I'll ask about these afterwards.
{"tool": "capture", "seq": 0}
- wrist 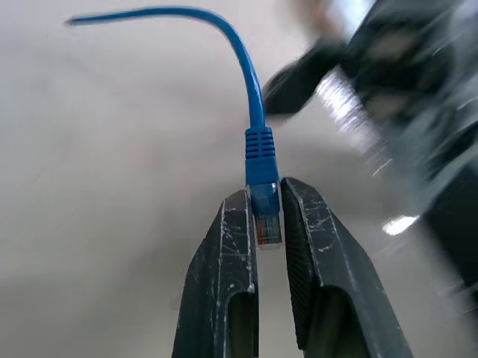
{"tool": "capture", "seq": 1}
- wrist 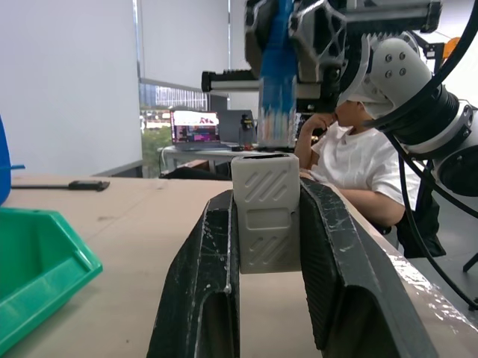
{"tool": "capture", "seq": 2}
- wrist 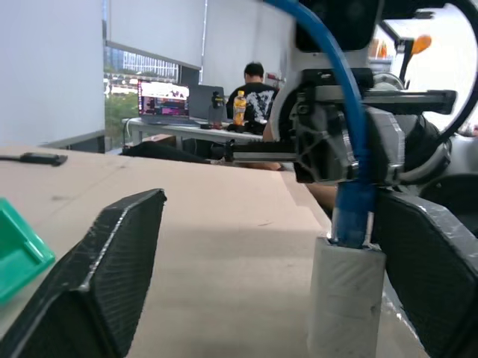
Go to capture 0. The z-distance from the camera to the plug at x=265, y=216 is 8.8 centimeters.
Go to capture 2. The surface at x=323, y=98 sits 13.0 centimeters from the camera.
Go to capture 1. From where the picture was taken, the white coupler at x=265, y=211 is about 8.4 centimeters away.
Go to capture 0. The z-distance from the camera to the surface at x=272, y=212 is 8.8 centimeters.
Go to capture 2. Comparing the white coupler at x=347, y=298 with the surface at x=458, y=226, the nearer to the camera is the surface at x=458, y=226.
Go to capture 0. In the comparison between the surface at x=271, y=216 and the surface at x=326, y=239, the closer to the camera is the surface at x=326, y=239.
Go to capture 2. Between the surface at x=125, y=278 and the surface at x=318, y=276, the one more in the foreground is the surface at x=125, y=278.
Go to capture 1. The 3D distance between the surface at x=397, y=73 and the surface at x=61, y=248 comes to 29.4 centimeters.
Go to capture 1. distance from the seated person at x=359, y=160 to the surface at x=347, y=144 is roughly 6.6 centimeters
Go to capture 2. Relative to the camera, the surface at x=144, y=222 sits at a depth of 8.3 centimeters.
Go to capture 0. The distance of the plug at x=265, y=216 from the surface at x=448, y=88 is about 12.9 centimeters.
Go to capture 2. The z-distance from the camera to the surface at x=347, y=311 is 9.2 centimeters.
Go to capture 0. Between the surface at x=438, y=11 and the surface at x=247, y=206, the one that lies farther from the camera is the surface at x=438, y=11.
